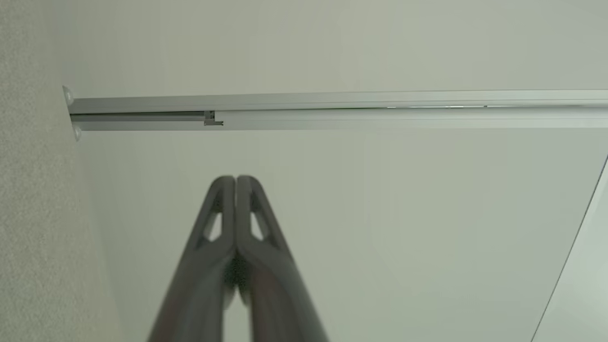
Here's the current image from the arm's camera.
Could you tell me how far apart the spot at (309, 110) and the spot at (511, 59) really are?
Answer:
~0.34 metres
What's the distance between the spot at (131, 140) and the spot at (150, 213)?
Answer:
About 0.16 metres, straight-line.
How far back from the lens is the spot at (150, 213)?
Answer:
Estimated at 0.78 metres.
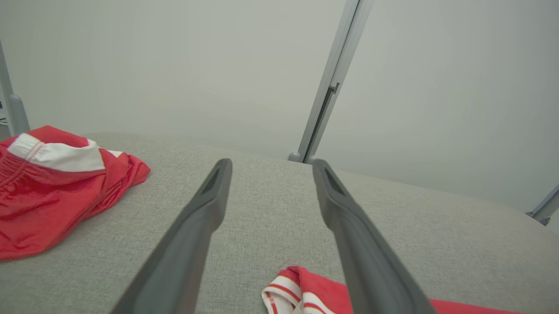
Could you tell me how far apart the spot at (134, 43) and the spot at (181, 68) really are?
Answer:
~0.15 metres
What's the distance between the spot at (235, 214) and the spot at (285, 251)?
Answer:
About 0.08 metres, straight-line.
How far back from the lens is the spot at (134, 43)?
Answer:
Estimated at 0.61 metres.
